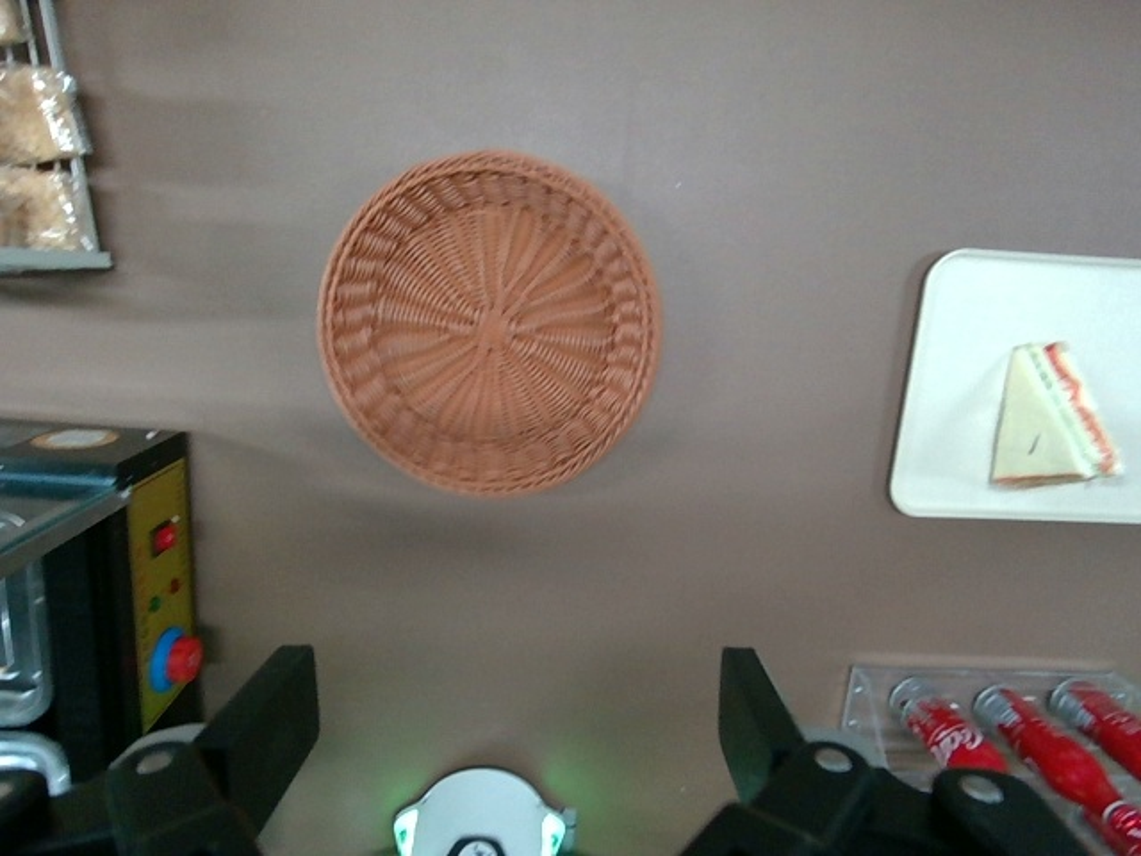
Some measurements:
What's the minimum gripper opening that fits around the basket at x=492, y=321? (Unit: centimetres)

29.1 centimetres

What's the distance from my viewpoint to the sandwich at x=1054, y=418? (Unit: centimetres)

63.1 centimetres

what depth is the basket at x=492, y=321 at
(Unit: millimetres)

630 millimetres

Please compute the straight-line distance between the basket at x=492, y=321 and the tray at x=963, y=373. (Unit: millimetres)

464 millimetres

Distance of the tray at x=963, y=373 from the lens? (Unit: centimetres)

68.1 centimetres

